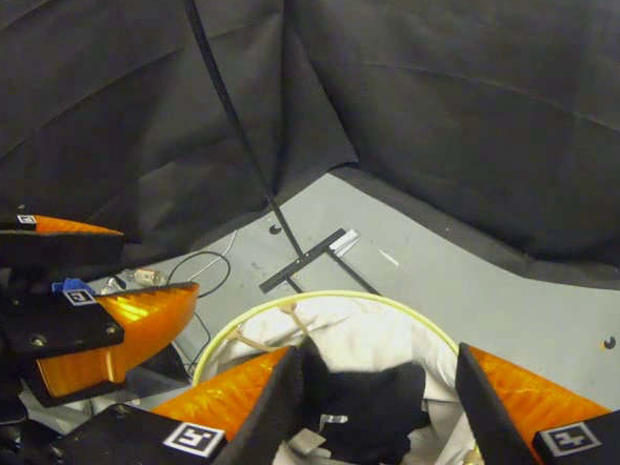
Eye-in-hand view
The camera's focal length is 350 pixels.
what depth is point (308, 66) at The range from the camera to point (308, 66) is 0.955m.
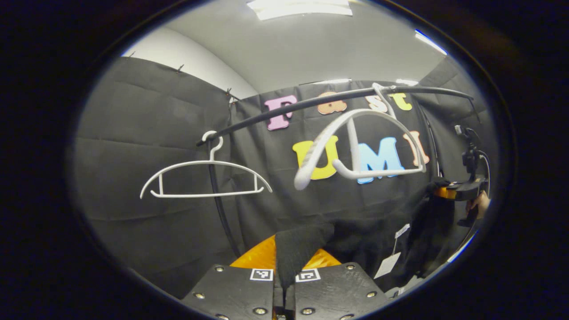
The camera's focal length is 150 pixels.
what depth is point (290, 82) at The range from the camera to point (290, 82) is 2.321m.
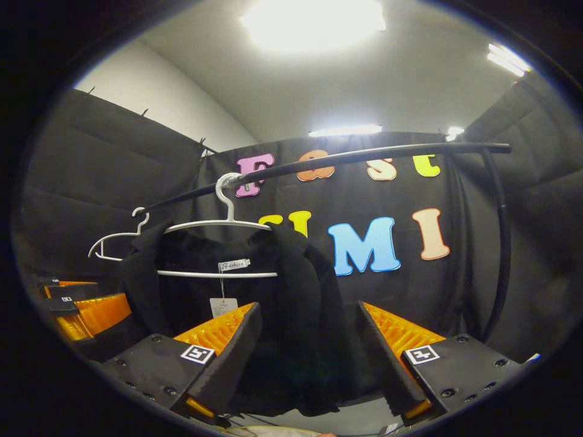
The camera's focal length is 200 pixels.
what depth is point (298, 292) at The range from the camera to point (298, 292) is 0.297m.
